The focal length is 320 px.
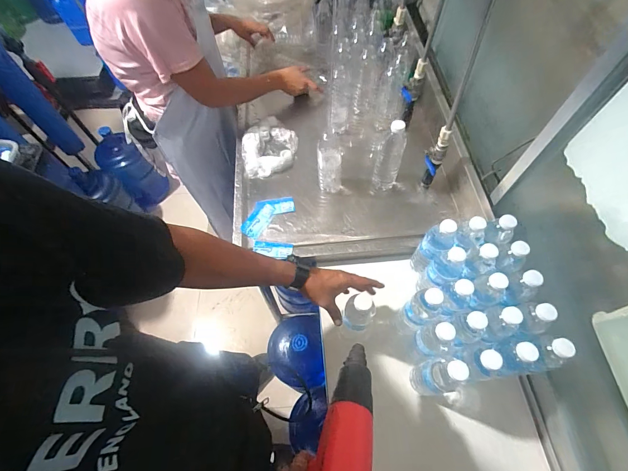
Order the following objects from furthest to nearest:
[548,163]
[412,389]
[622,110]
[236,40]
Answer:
1. [236,40]
2. [412,389]
3. [548,163]
4. [622,110]

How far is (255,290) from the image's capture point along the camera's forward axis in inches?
65.51

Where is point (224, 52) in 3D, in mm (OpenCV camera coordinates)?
(-500, -1021, 1772)

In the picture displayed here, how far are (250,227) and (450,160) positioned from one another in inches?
23.32

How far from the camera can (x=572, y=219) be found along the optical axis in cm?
61.2

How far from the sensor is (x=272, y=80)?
1037 millimetres

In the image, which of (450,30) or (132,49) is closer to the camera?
(132,49)

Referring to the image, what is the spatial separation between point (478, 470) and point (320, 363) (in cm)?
62.1

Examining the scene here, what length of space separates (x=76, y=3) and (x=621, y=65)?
2.664 meters

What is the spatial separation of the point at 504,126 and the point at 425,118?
248 mm

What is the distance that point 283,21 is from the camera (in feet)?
3.959

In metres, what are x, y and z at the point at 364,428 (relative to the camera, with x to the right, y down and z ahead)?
(0.070, 0.269, 0.441)

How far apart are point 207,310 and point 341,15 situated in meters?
1.487

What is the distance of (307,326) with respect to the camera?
124.1 cm

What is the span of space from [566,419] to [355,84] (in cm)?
101.2

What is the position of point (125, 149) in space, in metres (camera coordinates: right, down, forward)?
(-1.012, -0.463, 1.705)

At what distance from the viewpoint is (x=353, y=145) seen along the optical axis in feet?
3.354

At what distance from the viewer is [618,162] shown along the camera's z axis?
48.1 centimetres

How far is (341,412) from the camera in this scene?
452mm

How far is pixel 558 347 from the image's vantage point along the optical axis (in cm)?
54.3

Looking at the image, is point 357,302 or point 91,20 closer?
point 357,302

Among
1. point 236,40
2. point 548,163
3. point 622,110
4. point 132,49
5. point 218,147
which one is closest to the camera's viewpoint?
point 622,110

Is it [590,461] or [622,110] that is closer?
[622,110]
